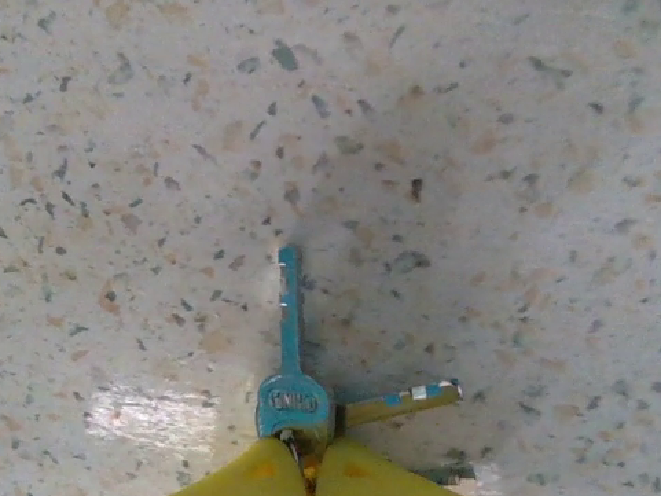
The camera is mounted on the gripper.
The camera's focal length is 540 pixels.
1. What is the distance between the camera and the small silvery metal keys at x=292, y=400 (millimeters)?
90
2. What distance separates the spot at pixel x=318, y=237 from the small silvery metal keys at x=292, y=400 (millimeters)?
28
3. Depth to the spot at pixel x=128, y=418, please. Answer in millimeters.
99
